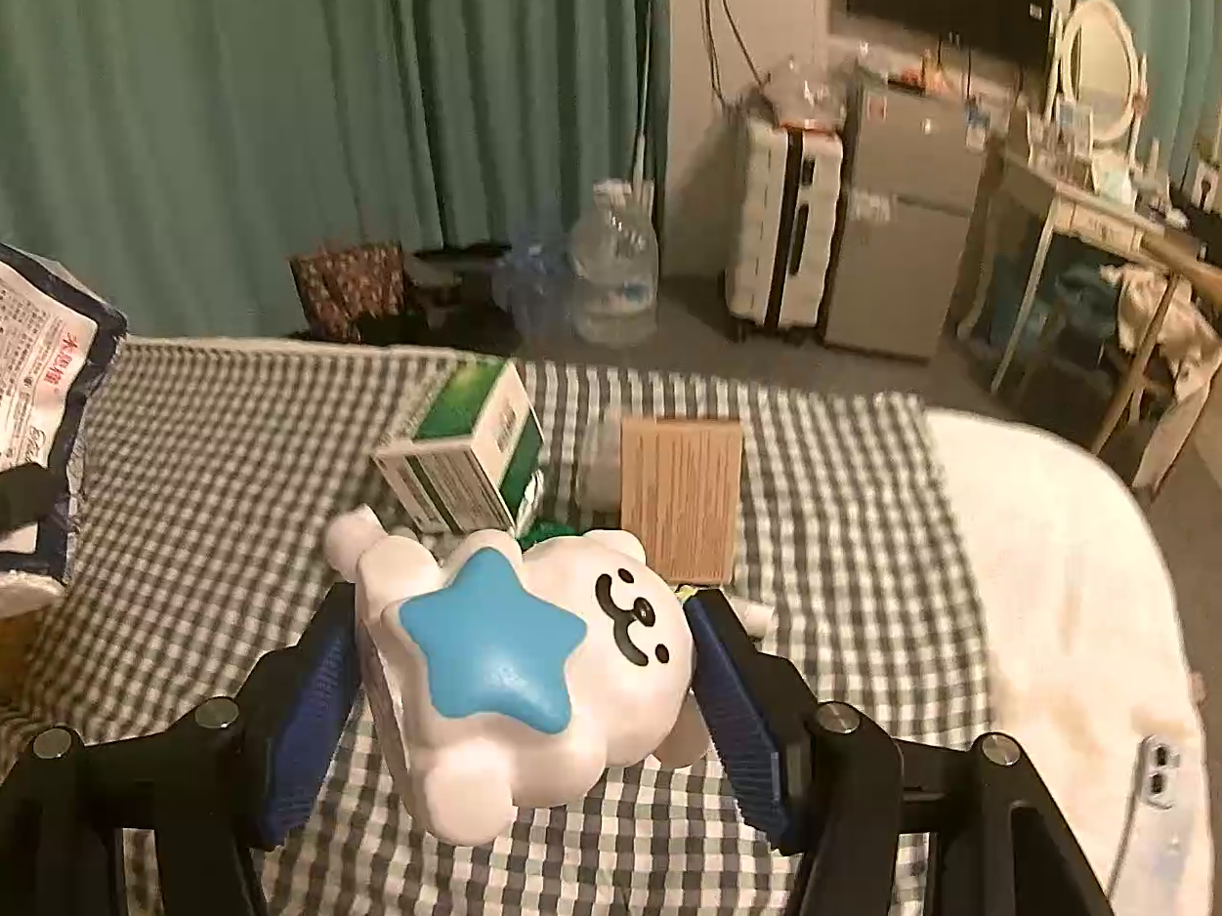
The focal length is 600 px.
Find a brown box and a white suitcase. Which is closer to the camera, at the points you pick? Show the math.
Brown box: at (680, 490), depth ≈ 34.9 cm
White suitcase: at (781, 236), depth ≈ 145.6 cm
Compare the depths: 34.9 < 145.6
Answer: brown box
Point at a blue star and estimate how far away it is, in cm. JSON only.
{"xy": [528, 661], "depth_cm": 8.0}
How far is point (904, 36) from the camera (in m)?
1.24
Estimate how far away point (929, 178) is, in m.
1.22
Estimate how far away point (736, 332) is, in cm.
167.0
